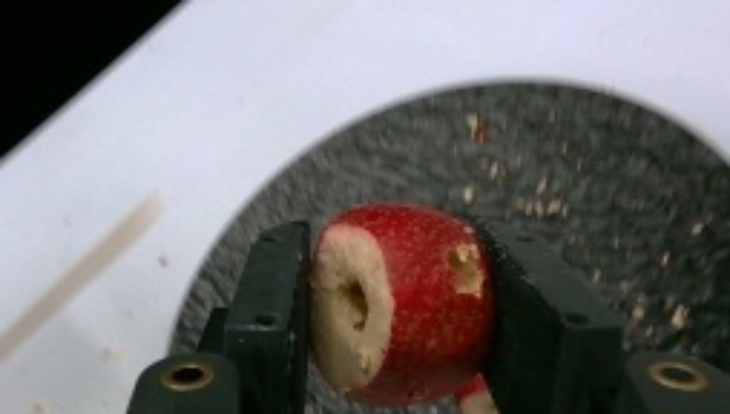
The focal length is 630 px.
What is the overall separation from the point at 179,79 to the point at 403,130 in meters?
0.236

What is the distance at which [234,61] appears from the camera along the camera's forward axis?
0.429 metres

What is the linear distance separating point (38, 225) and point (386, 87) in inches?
9.71

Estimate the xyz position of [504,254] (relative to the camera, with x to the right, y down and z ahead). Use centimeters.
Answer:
(2.0, 0.7, 9.3)

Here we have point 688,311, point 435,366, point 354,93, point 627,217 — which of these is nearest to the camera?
point 435,366

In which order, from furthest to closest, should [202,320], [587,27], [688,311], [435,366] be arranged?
[587,27]
[202,320]
[688,311]
[435,366]

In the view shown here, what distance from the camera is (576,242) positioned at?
0.213 metres

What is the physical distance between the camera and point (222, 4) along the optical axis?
499 millimetres

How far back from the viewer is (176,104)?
42.3 cm

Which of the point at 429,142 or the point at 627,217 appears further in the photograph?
the point at 429,142

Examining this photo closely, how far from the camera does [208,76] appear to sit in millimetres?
431

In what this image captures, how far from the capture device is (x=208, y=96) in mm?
413

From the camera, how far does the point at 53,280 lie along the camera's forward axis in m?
0.352

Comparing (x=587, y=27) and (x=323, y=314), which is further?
(x=587, y=27)

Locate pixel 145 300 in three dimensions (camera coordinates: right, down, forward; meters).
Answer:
(-0.110, 0.047, 0.307)

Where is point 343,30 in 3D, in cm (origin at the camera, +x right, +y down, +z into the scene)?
(-1.4, -11.0, 39.2)

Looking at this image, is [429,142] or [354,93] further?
[354,93]

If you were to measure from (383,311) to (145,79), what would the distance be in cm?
43.8

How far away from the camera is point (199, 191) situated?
347 mm

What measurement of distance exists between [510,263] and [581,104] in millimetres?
167

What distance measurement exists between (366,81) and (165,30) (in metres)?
0.252

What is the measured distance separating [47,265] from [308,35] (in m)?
0.216

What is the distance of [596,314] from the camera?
0.241 ft
